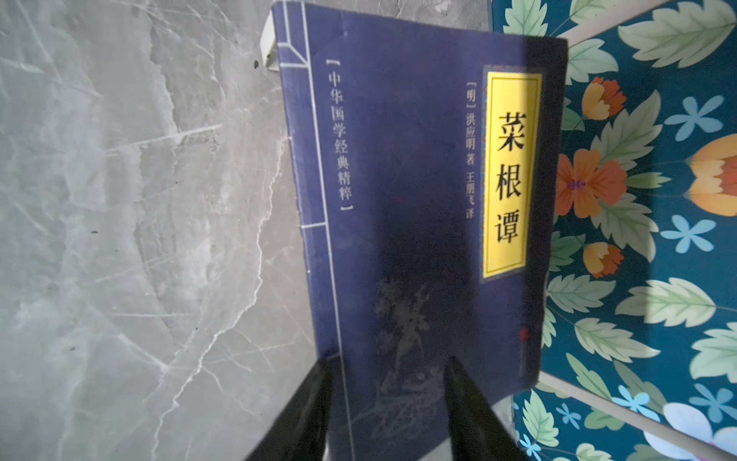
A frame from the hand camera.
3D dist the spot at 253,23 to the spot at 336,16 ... 10.7cm.
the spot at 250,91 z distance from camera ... 15.7cm.
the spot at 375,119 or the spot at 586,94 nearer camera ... The spot at 375,119.
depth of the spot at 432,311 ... 12.3cm.
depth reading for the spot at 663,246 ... 24.8cm.
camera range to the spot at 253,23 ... 15.7cm.
